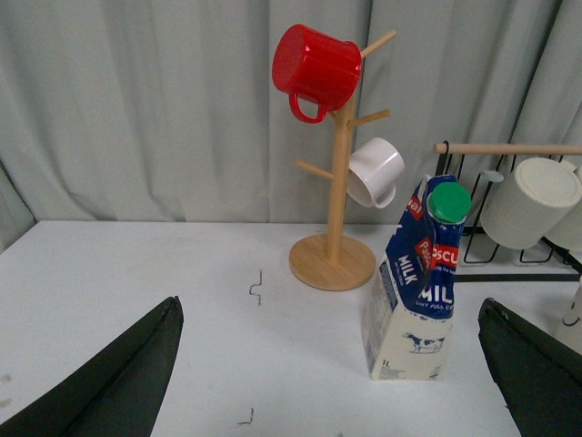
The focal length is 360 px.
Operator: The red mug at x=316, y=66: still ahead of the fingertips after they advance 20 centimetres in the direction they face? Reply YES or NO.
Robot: YES
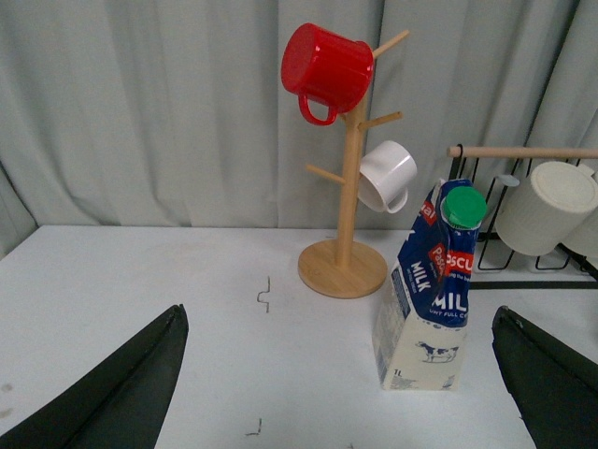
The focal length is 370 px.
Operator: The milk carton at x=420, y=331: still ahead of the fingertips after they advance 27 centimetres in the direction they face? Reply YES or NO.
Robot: NO
